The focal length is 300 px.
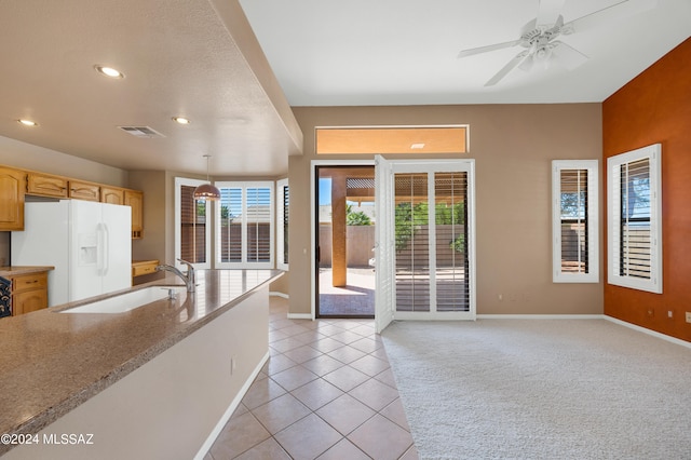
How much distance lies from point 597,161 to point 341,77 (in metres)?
3.79

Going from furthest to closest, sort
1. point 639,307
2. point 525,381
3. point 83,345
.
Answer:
point 639,307 → point 525,381 → point 83,345

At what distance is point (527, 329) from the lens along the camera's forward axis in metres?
3.84

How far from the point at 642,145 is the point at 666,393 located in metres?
2.95

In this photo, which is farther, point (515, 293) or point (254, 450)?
point (515, 293)

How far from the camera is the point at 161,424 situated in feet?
4.53

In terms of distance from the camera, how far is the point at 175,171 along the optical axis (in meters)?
5.50

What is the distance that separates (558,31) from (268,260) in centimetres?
530

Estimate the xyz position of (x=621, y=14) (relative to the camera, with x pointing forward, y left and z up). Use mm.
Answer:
(2084, -1919, 1498)

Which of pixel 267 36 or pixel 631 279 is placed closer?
pixel 267 36

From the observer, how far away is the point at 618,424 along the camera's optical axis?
78.0 inches

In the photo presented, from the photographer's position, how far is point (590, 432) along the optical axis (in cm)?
191

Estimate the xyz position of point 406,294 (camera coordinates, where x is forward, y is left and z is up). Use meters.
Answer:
(4.31, -0.88, -0.92)

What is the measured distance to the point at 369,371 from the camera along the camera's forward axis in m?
2.76

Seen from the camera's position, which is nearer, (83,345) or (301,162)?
(83,345)

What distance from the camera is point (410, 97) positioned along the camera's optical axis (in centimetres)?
418

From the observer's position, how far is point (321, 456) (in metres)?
1.74

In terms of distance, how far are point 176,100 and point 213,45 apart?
38.1 inches

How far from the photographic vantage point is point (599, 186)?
4238 mm

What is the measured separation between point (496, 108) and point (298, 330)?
164 inches

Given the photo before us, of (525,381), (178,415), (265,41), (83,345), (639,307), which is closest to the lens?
(83,345)

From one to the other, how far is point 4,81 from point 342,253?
5198 millimetres

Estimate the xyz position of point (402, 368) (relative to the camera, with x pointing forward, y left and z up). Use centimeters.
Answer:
(281, -53, -130)
